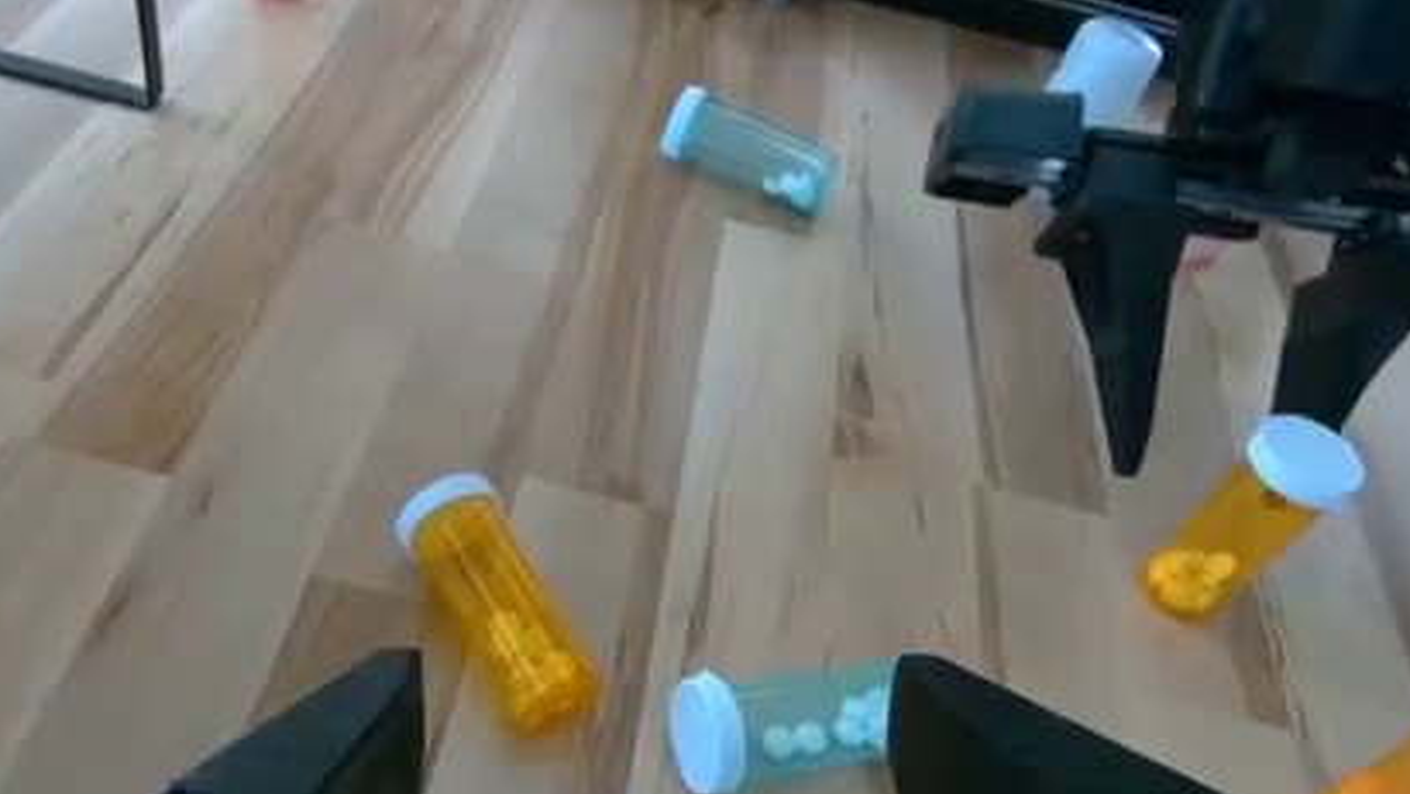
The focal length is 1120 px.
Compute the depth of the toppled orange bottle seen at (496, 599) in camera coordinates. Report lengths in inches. 10.6 inches
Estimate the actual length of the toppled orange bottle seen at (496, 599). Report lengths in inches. 2.6 inches
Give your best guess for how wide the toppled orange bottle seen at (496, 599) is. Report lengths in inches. 0.9 inches
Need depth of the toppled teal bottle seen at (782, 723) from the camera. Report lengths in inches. 10.1 inches
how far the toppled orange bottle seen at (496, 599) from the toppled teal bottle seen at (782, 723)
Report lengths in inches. 2.9 inches
